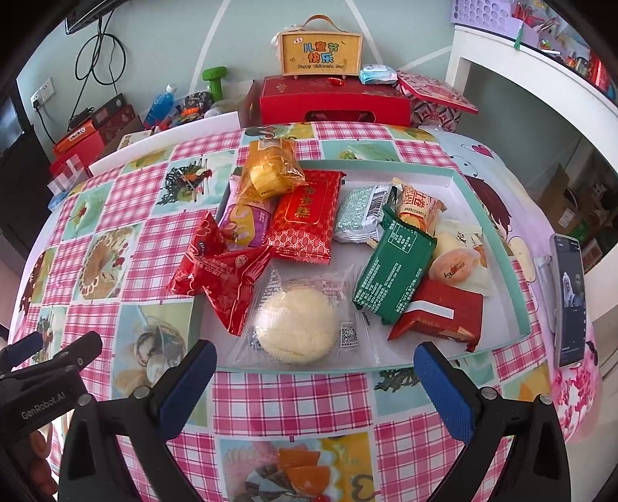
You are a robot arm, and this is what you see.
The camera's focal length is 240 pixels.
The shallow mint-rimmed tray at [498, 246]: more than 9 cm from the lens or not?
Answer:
Yes
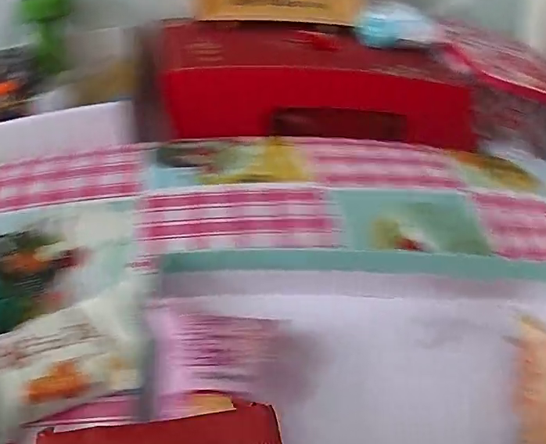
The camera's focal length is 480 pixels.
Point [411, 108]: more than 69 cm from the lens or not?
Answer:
No
